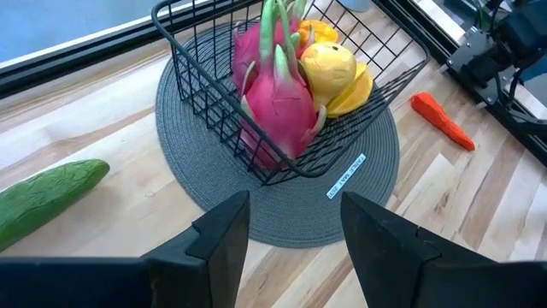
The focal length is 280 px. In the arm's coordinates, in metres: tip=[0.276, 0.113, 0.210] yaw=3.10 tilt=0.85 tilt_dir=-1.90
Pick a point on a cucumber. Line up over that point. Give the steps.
Cucumber: at (47, 197)
Going straight down, the gripper lands at: (223, 261)
Offset right in the picture ~ -0.165 m
Offset up in the picture ~ 0.045 m
Picture right, in the arm's axes = (cos(yaw), sin(yaw)) = (cos(3.10), sin(3.10)) = (-0.999, 0.042)
Picture up, in the arm's axes = (-sin(yaw), cos(yaw)) = (-0.042, -0.999)
Move = offset right * picture right + offset up * picture up = -0.165 * (-0.999, 0.042) + 0.045 * (-0.042, -0.999) = (0.163, -0.052) m
Target = tip + move = (0.276, 0.113) + (0.163, -0.052) = (0.439, 0.061) m
Distance to move = sqrt(0.163**2 + (-0.052)**2) = 0.171 m
Lined up before moving (within 0.02 m)? 0.171 >= 0.02, so no
